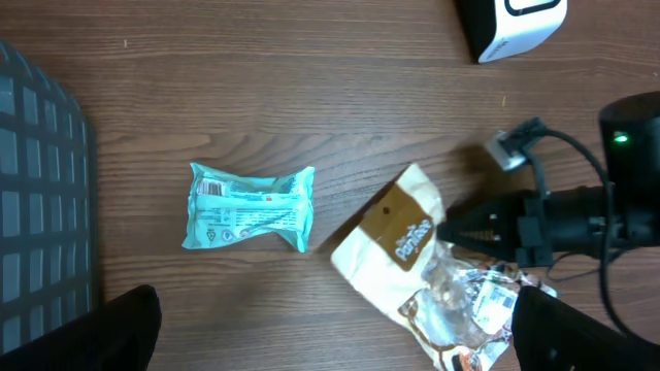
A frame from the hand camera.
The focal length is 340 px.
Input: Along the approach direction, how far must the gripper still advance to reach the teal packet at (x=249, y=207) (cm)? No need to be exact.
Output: 21 centimeters
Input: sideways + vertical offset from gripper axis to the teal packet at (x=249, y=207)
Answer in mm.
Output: Left by 79 millimeters, then down by 87 millimeters
